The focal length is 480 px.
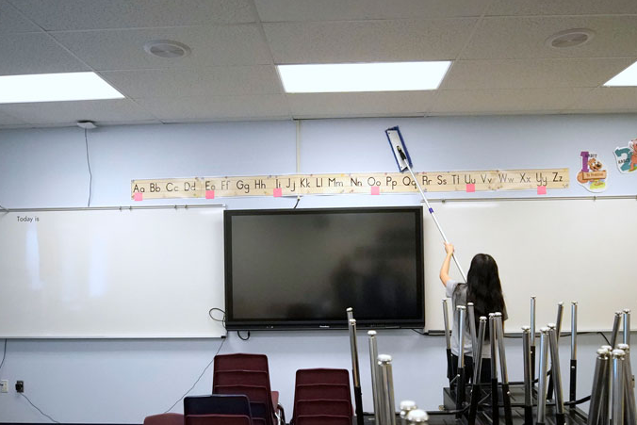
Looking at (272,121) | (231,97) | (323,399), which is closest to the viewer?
(323,399)

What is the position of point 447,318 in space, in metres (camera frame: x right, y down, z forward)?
(0.66, 0.54, 2.41)

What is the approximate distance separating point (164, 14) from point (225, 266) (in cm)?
229

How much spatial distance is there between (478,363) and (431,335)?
250 cm

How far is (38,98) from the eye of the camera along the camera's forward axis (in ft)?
12.3

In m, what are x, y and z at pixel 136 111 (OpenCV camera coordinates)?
(-1.52, -0.84, 4.07)

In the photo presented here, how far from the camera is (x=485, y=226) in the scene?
4233mm

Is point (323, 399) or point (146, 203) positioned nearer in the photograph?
point (323, 399)

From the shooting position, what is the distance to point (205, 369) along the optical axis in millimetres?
4281

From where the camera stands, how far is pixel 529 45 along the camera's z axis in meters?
2.82

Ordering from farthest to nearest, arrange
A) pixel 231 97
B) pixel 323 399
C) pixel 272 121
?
pixel 272 121 → pixel 231 97 → pixel 323 399

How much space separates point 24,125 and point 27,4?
2.53m

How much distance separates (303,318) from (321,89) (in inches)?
76.2

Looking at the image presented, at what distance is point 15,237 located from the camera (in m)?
4.48

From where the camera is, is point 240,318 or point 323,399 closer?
point 323,399

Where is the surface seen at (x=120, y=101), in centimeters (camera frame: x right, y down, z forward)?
(-154, -86, 378)

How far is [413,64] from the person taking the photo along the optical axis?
10.8 feet

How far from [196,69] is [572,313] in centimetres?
257

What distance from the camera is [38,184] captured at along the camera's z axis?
4.52 metres

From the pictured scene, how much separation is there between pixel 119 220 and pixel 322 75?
7.70ft

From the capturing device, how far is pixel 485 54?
9.68 feet

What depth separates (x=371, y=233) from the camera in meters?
4.19

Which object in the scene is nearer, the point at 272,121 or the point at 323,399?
the point at 323,399
